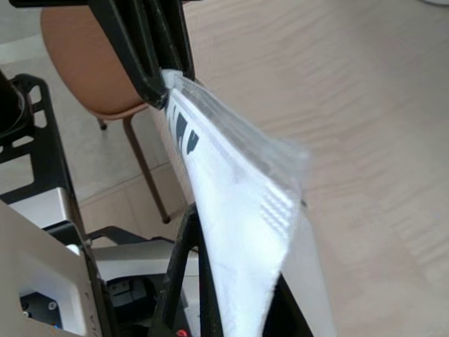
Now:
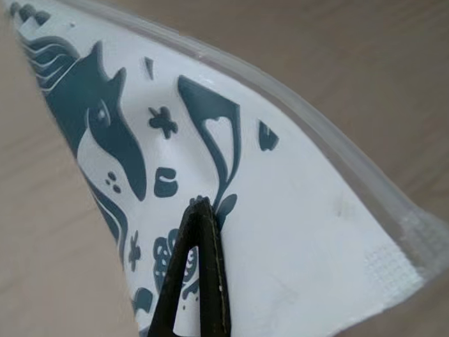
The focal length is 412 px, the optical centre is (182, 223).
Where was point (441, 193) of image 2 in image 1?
out of view
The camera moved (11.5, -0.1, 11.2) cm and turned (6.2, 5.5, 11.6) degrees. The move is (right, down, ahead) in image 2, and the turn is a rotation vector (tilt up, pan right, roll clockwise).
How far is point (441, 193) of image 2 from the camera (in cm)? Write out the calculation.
Match in image 1: out of view, so can't triangulate
Estimated depth ≈ 18.0 cm
